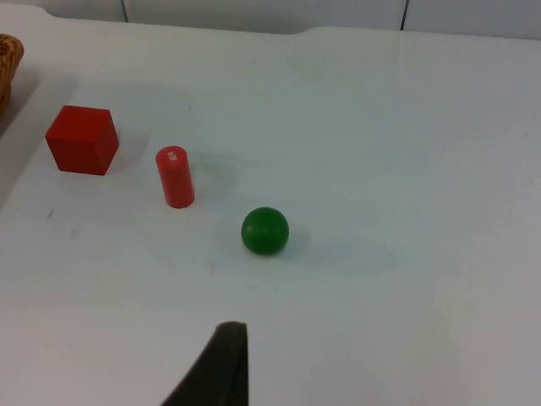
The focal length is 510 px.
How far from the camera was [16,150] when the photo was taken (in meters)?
0.56

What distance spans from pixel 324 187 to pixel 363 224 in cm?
6.1

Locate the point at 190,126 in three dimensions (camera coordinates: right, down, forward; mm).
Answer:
(-91, -105, 592)

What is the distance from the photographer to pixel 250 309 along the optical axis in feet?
1.44

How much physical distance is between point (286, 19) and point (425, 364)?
1.706ft

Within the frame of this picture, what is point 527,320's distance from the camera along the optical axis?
430 millimetres

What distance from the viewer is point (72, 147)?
0.51 metres

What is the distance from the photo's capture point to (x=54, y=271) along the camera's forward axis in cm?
46.3

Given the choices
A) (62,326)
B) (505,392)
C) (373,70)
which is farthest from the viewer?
(373,70)

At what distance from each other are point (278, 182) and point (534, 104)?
13.01 inches

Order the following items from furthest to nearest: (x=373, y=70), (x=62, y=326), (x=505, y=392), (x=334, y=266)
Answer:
(x=373, y=70), (x=334, y=266), (x=62, y=326), (x=505, y=392)

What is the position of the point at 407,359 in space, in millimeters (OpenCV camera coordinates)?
(109, 112, 408)

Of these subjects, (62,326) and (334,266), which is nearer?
(62,326)

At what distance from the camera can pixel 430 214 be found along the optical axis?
50.6cm

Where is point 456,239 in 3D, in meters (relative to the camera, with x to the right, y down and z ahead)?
(0.176, 0.021, 0.486)

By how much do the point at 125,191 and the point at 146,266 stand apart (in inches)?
3.87

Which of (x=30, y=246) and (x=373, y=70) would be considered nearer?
(x=30, y=246)

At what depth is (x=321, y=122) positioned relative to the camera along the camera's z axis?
59.7 centimetres

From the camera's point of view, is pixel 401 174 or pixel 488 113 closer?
pixel 401 174

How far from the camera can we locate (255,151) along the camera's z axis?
565mm

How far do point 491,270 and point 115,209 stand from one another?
35.8 cm

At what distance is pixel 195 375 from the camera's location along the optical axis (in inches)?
3.51

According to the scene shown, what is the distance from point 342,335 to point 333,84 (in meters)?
0.34
